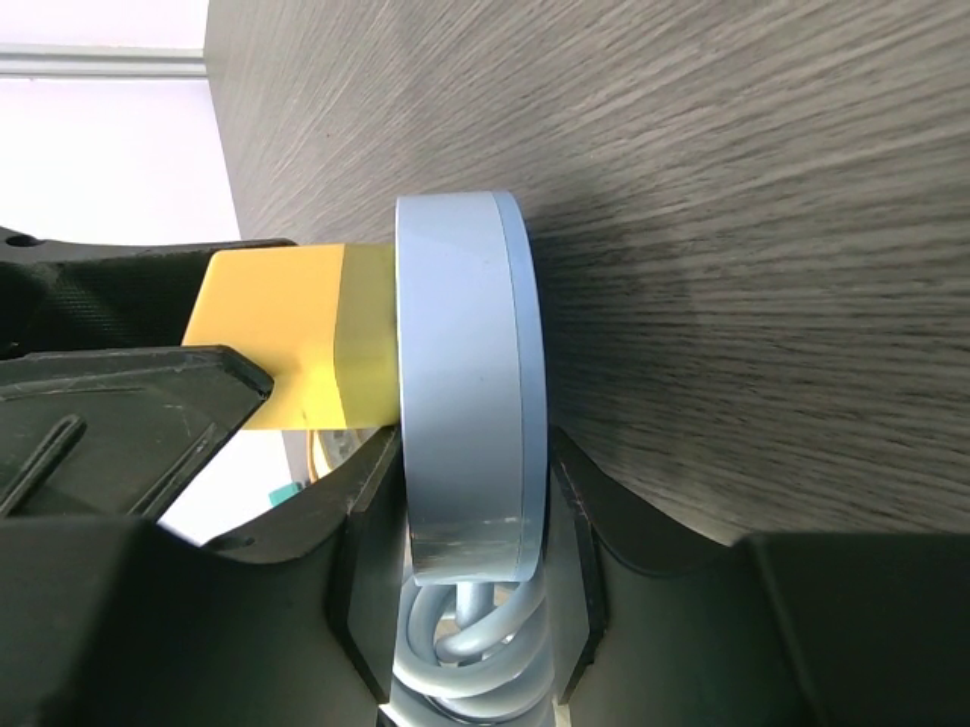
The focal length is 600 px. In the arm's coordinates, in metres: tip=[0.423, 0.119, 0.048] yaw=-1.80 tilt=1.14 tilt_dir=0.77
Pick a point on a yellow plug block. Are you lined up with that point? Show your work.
Yellow plug block: pixel (308, 311)
Spot straight below the gripper: (595, 405)
Gap right in the picture ≈ -0.008 m
Gap up in the picture ≈ 0.035 m
Picture right, in the arm's axes = (cos(yaw), sin(yaw)) = (cos(-1.80), sin(-1.80)) = (-0.227, -0.974)
Picture up, in the arm's axes = (-sin(yaw), cos(yaw)) = (0.974, -0.227)
Move = gap right × picture right + gap up × picture up = -0.008 × (-0.227, -0.974) + 0.035 × (0.974, -0.227) = (0.036, 0.000) m
Goal = tip + move = (0.423, 0.119) + (0.036, 0.000) = (0.459, 0.119) m
Distance to move = √(0.036² + 0.000²) = 0.036 m
Lined up (within 0.02 m)? 0.036 ≥ 0.02, so no
